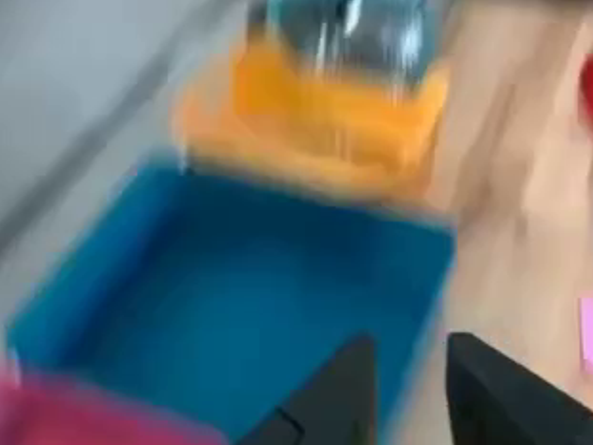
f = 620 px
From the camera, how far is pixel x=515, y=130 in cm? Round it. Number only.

55

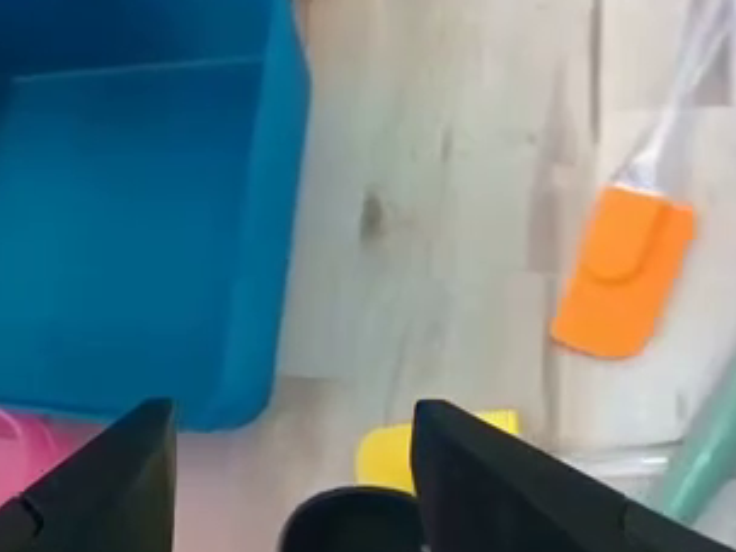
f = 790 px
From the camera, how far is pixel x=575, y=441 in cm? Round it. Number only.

29

